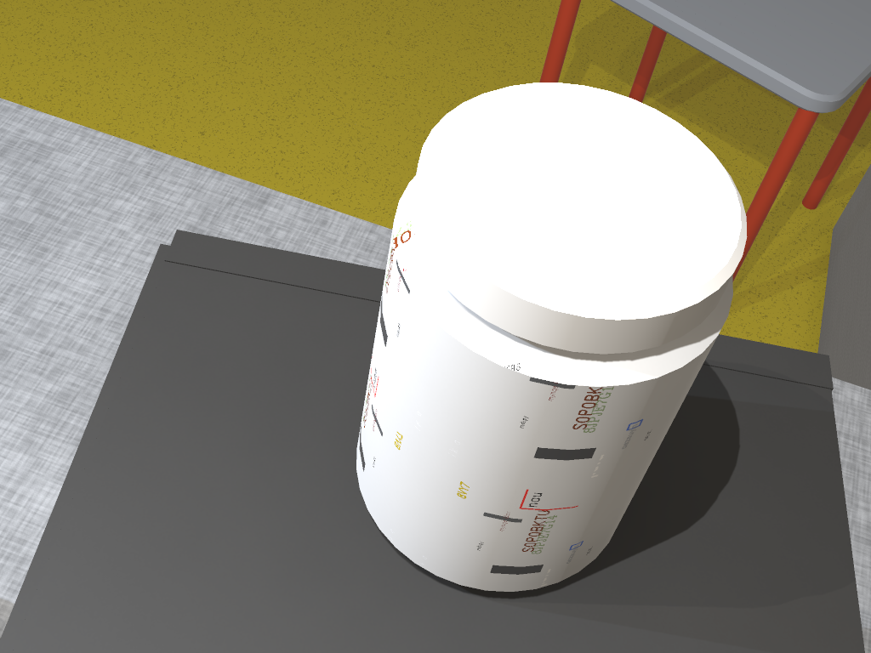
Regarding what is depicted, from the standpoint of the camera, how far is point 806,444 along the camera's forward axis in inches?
14.32

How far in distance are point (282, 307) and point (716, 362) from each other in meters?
0.145

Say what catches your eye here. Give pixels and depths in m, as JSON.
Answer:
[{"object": "jar", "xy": [540, 328], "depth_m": 0.230}]

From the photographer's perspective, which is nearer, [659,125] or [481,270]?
[481,270]

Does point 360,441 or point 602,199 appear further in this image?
point 360,441

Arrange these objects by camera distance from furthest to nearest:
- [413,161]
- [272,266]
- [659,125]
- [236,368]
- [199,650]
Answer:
1. [413,161]
2. [272,266]
3. [236,368]
4. [199,650]
5. [659,125]

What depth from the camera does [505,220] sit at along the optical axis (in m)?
0.236

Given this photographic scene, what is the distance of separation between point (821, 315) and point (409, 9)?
991mm

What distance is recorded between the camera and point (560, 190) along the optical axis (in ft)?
0.803

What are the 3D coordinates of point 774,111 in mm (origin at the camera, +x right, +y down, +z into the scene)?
(656, -416, 2198)

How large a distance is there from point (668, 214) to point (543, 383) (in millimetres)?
46

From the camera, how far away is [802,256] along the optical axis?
194.6 centimetres

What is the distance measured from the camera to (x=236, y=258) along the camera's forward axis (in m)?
0.379

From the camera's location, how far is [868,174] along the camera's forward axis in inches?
73.53

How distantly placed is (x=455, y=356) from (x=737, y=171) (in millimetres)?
1925

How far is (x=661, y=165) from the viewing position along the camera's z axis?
0.836ft

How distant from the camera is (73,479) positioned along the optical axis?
318 mm

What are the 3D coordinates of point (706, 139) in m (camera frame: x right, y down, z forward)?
(0.504, -0.349, 2.114)
